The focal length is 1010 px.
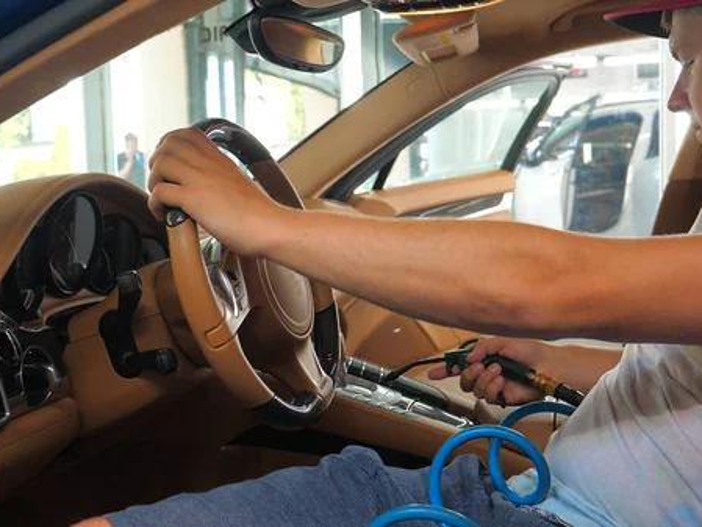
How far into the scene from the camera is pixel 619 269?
0.95 m

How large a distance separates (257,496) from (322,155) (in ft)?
4.82

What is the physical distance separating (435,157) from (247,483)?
2.84m

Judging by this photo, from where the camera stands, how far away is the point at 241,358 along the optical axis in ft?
4.33

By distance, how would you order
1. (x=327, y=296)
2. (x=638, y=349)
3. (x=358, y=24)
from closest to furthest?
(x=638, y=349), (x=327, y=296), (x=358, y=24)

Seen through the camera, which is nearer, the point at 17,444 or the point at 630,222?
the point at 17,444

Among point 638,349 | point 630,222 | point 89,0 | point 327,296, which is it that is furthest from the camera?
point 630,222

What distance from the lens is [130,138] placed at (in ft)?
23.5

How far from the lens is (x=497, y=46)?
2391 millimetres

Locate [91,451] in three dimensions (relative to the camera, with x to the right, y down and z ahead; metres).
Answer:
(-0.42, 0.31, 1.67)

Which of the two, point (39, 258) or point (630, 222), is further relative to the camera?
point (630, 222)

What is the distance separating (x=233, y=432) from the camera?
2.03m

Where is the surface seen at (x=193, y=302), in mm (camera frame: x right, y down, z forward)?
(-196, 48, 1263)

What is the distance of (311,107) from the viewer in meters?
7.12

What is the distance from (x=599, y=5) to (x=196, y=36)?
519cm

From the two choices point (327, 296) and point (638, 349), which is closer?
point (638, 349)

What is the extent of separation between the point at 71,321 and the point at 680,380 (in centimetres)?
88

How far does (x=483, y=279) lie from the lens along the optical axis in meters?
0.98

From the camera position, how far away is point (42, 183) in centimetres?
144

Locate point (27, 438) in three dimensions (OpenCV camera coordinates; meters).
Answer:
(-0.43, 0.23, 1.36)

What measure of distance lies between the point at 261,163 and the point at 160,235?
27 centimetres

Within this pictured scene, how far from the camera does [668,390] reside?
3.97 ft

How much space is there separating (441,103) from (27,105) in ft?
5.44
